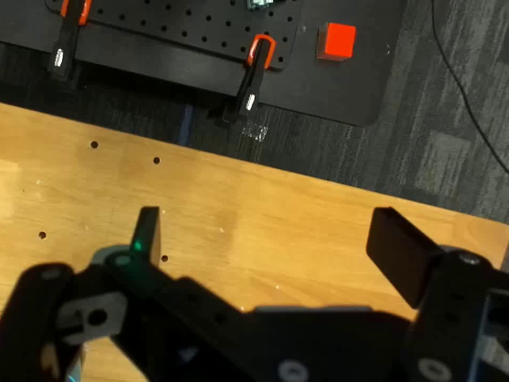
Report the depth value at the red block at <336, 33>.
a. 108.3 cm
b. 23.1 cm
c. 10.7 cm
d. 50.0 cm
d
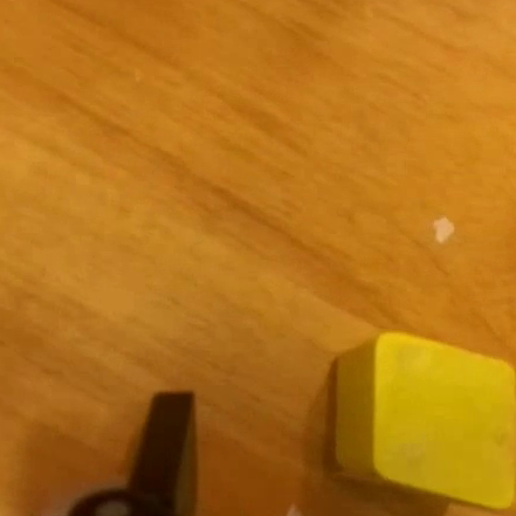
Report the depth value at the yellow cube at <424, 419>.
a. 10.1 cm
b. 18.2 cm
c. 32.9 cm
b
